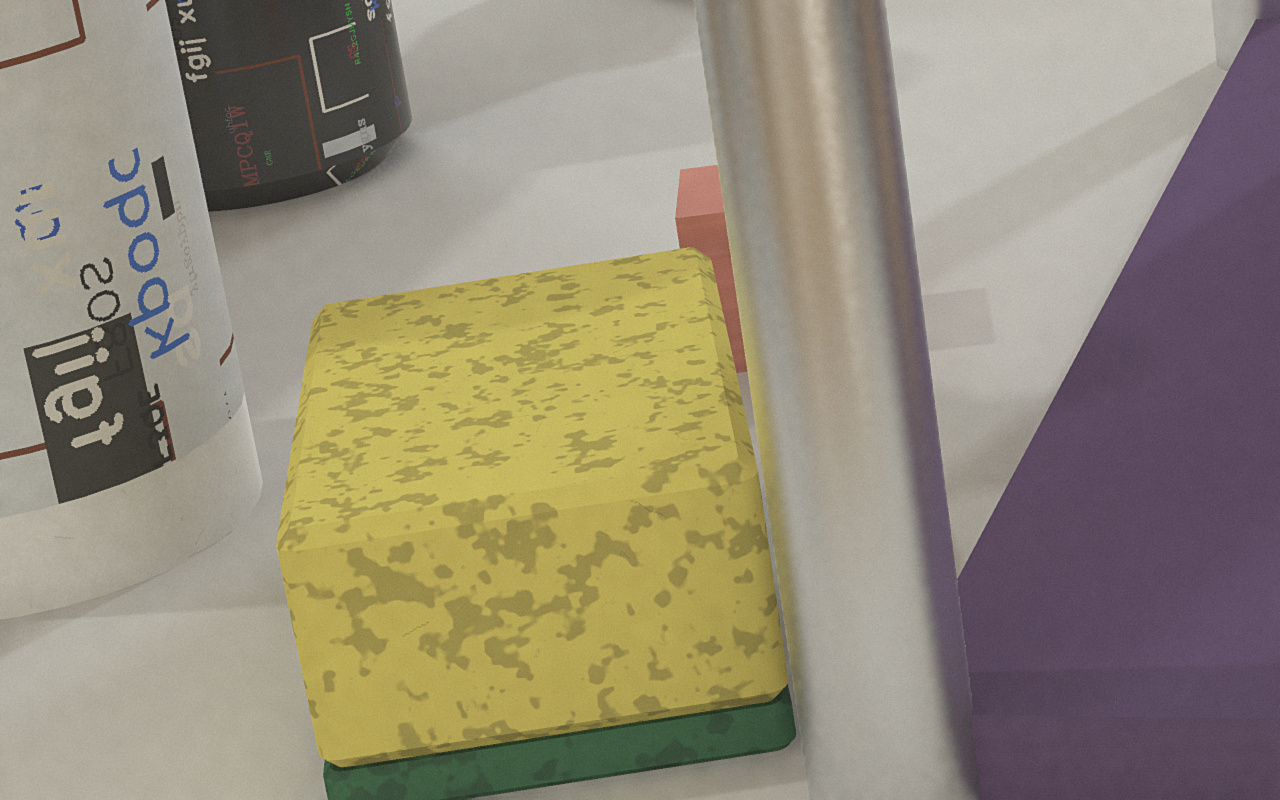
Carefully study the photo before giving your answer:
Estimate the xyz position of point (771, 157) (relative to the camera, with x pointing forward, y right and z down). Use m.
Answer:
(0.321, 0.013, -0.025)

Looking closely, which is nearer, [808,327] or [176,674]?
[808,327]

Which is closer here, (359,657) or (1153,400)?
(359,657)

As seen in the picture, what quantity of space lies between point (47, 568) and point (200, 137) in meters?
0.186

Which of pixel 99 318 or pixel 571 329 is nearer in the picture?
pixel 571 329

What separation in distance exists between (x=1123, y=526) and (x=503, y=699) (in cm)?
8.1

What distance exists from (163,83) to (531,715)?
0.125 meters

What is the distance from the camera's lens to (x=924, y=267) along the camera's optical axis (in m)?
0.528

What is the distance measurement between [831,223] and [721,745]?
0.075 m

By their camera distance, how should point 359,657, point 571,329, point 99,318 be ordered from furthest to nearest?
1. point 99,318
2. point 571,329
3. point 359,657

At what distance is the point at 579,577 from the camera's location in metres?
0.362

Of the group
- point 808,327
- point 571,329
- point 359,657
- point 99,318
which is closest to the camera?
point 808,327

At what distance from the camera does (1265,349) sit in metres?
0.440

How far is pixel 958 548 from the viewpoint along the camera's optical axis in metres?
0.418

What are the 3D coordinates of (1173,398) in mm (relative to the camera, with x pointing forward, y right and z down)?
(428, 72, 0)

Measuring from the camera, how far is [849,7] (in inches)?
12.48

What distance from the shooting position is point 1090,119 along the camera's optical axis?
1.952 ft

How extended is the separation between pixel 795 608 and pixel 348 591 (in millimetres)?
53

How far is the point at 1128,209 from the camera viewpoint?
1.776 ft

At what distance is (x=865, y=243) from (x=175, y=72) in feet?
0.524

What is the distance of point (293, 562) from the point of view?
0.360 meters

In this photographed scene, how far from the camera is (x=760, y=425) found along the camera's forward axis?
0.337 metres

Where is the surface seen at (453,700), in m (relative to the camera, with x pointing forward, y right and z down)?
(0.366, -0.022, 0.035)
